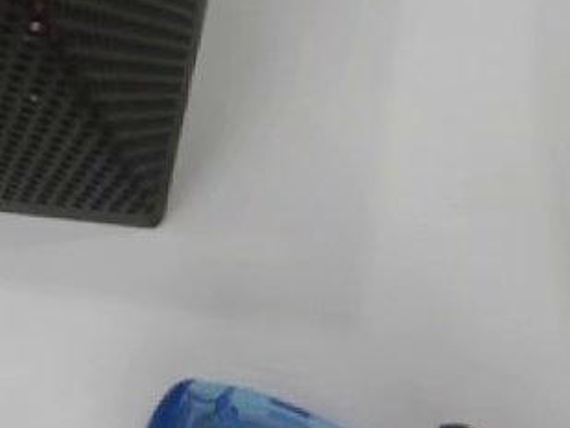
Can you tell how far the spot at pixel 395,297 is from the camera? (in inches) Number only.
5.9
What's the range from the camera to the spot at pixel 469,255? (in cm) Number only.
15.2
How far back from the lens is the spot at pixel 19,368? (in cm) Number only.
15.0
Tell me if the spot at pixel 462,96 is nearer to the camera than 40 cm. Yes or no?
Yes
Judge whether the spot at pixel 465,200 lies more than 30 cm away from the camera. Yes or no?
No
